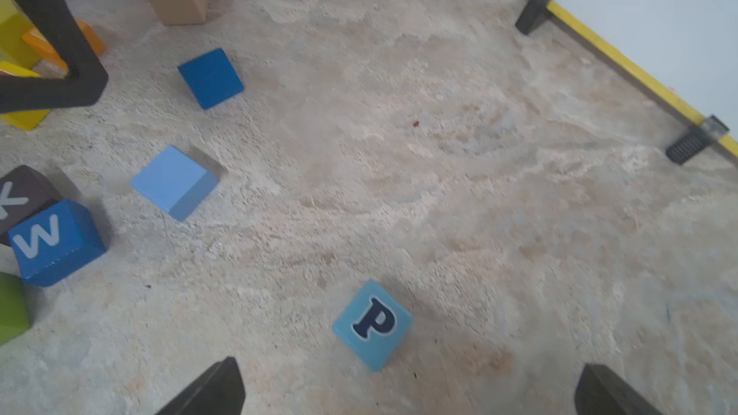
Looking at this photo, what's the depth of the blue block at (x=364, y=328)? Answer: I'd say 17 centimetres.
How wide is the blue block at (x=364, y=328) from the gripper's point of view? Answer: About 3 centimetres across.
